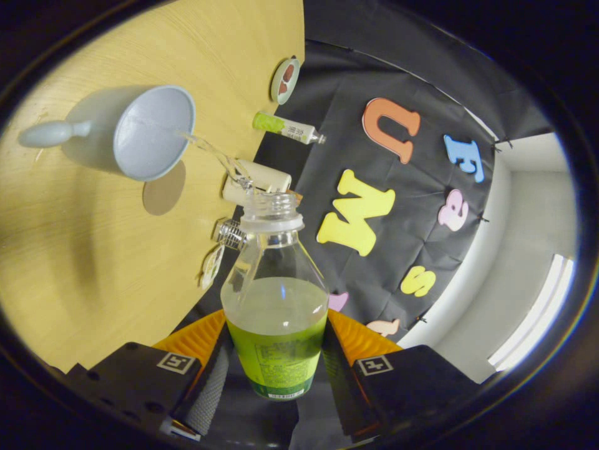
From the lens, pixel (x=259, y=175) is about 0.472 m away.
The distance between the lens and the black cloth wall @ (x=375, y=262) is 0.923 m.
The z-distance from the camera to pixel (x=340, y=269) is 0.911 m.
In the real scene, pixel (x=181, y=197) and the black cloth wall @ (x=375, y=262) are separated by 0.879 m, point to point.
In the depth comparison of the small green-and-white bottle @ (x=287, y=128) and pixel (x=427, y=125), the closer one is the small green-and-white bottle @ (x=287, y=128).
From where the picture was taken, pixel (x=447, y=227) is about 0.901 m away.
